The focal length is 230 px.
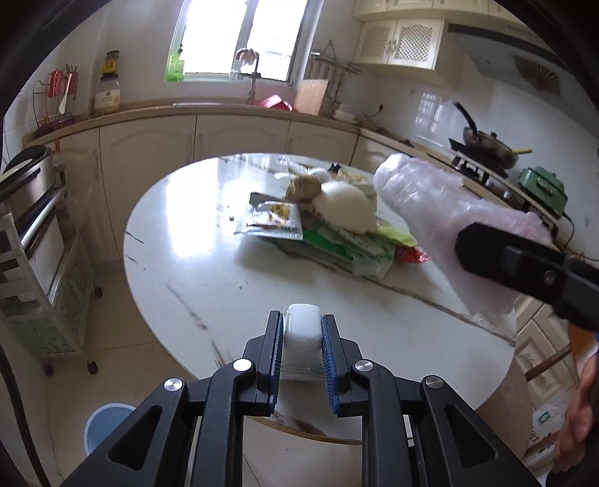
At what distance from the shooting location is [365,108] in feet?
6.251

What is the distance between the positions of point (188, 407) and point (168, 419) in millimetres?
12

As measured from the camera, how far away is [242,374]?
0.070 m

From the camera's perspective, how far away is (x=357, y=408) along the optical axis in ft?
0.209

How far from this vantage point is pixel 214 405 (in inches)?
2.14

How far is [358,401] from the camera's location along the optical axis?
0.207 feet

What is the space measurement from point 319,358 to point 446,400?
6.6cm

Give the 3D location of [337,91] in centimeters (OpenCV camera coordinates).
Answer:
(30.7, -144.2, 174.2)

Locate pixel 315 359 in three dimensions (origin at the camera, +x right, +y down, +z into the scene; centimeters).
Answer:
(0.6, 5.1, 10.9)

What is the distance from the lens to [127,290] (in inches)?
39.98

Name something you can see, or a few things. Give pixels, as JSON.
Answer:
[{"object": "white block", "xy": [302, 328]}]

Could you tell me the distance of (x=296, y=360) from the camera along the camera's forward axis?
10.9 cm

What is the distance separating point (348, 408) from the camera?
64 millimetres
